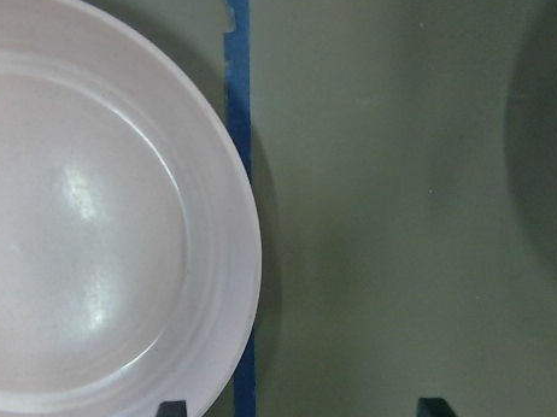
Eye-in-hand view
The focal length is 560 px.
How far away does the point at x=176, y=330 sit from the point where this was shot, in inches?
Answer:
Approx. 9.6in
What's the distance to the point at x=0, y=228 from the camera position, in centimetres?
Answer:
Approx. 23.0cm
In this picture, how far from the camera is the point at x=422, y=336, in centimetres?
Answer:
Approx. 25.0cm
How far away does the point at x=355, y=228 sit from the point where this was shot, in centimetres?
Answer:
Approx. 23.8cm
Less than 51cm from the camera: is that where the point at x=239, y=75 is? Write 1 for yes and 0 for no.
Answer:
1
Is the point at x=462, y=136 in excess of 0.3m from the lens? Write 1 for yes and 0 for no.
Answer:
0
